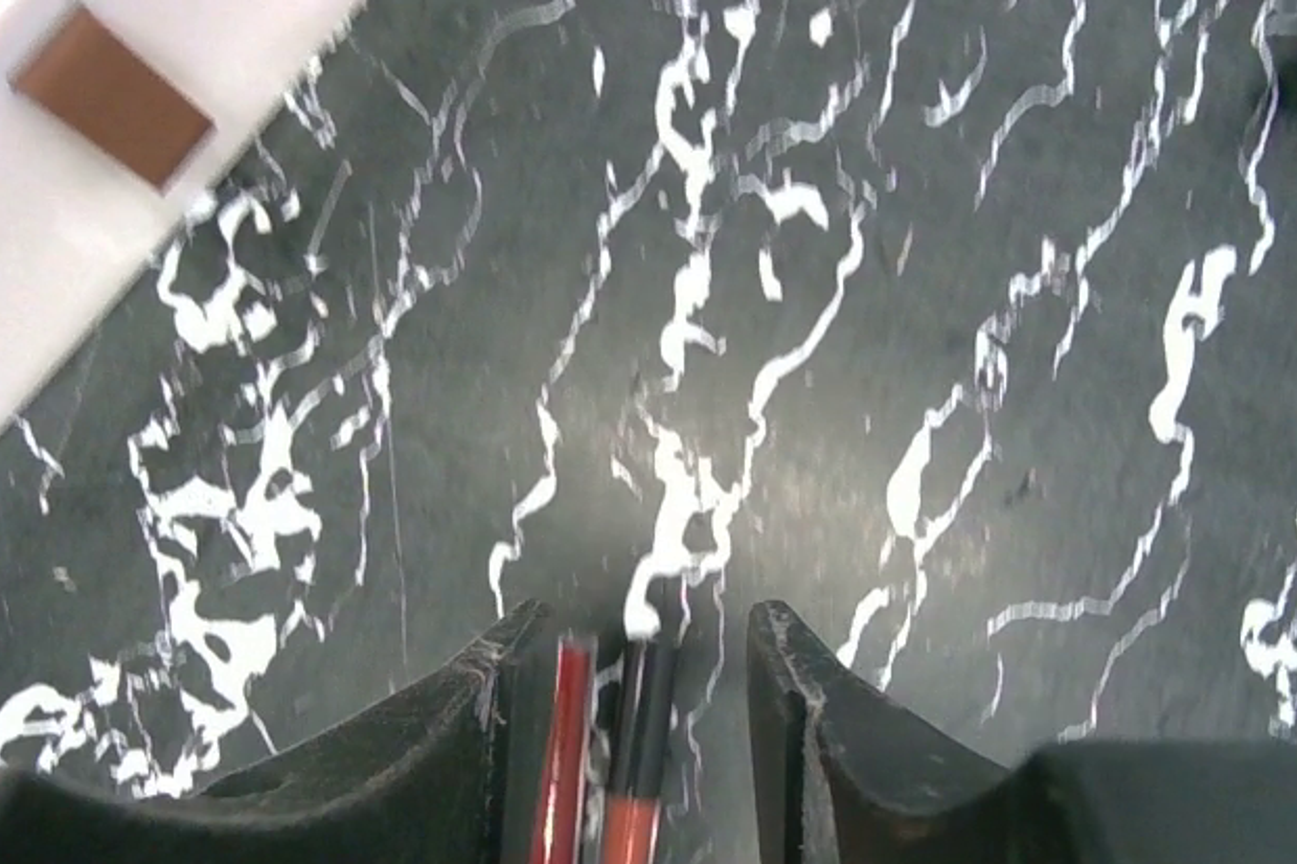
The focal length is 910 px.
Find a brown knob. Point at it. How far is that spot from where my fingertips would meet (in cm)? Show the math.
Where the fingertips would meet: at (645, 619), depth ≈ 14.9 cm
Brown knob: at (109, 95), depth ≈ 17.8 cm
Forward = object depth - fingertip depth = 17.8 - 14.9 = 2.9 cm
Right of the fingertips ≈ -10.8 cm
Down from the fingertips ≈ -10.0 cm
Straight-line distance = sqrt(forward^2 + right^2 + down^2) = sqrt(2.9^2 + (-10.8)^2 + (-10.0)^2) = 15.0 cm
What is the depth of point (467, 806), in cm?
9.0
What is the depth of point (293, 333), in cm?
22.8
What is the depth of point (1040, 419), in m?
0.234
